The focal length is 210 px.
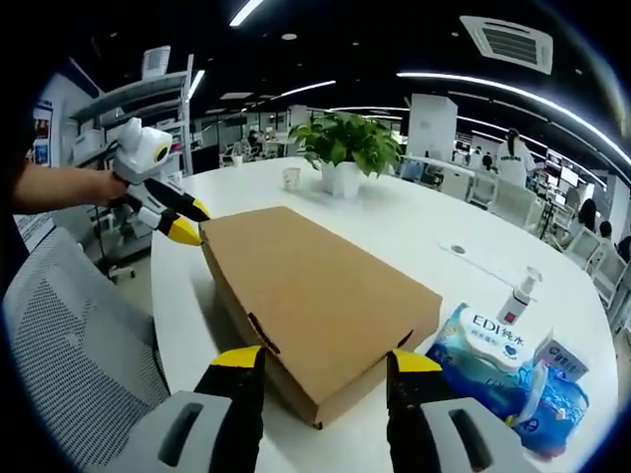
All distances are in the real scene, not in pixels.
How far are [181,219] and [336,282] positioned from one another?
0.685 feet

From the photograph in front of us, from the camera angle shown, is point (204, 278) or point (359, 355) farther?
point (204, 278)

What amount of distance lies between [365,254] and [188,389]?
25.1 cm

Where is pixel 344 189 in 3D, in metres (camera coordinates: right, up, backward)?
(0.101, 0.167, -0.734)

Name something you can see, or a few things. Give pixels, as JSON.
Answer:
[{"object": "mesh chair", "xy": [76, 346]}]

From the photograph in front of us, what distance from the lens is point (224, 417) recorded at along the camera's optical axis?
0.146 ft

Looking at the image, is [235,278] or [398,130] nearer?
[235,278]

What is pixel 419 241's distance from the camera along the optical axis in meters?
0.46

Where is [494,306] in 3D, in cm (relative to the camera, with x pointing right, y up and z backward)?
(31.8, -11.7, -25.8)

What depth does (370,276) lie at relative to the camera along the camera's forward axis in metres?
0.18

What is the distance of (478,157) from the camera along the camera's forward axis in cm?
382.3

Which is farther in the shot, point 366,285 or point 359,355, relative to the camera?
point 366,285

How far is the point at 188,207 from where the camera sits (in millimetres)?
284

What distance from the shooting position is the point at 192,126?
17.079ft

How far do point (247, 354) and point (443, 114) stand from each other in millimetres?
5850

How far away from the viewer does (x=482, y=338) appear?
143 millimetres

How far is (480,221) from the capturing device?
622mm

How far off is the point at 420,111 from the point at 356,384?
5.96 meters
